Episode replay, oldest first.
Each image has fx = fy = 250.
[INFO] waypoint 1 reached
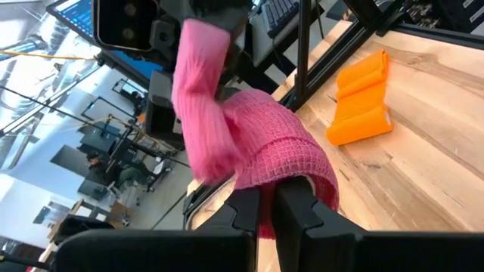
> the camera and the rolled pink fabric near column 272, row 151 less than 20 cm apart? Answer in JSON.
{"estimate": true}
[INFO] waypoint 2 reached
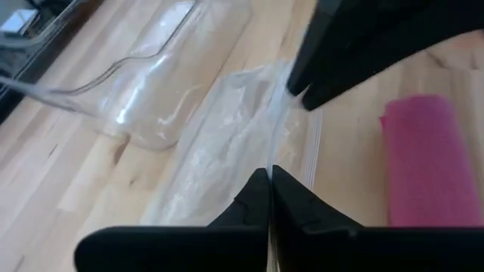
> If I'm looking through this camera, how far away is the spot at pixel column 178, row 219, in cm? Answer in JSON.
{"estimate_cm": 20}
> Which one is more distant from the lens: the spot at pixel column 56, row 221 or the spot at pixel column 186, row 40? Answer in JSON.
{"estimate": "spot at pixel column 186, row 40"}
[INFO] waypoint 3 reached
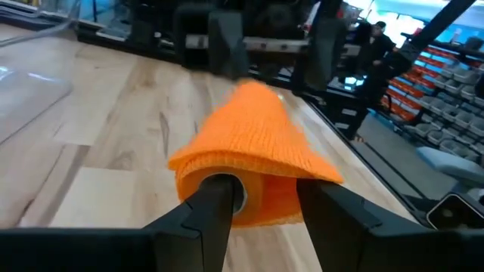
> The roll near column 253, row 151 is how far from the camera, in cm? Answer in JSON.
{"estimate_cm": 9}
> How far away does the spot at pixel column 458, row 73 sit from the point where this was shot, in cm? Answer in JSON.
{"estimate_cm": 296}
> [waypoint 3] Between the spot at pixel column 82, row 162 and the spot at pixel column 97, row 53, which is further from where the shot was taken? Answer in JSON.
{"estimate": "spot at pixel column 97, row 53"}
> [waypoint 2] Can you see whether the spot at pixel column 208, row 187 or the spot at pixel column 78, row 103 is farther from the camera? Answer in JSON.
{"estimate": "spot at pixel column 78, row 103"}
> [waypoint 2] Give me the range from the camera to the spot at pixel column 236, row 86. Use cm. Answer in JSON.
{"estimate_cm": 26}
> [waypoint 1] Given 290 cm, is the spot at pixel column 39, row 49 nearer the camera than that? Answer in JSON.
{"estimate": false}
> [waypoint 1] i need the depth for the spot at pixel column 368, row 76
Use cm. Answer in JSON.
{"estimate_cm": 48}
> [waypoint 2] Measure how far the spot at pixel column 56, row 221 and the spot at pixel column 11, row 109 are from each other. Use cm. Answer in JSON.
{"estimate_cm": 22}
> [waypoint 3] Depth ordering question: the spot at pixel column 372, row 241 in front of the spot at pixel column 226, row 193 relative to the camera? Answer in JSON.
{"estimate": true}
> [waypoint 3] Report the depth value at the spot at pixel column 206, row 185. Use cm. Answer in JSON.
{"estimate_cm": 9}
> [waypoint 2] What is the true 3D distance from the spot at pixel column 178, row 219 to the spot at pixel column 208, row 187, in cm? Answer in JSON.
{"estimate_cm": 4}
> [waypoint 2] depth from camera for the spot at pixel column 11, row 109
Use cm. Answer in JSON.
{"estimate_cm": 35}
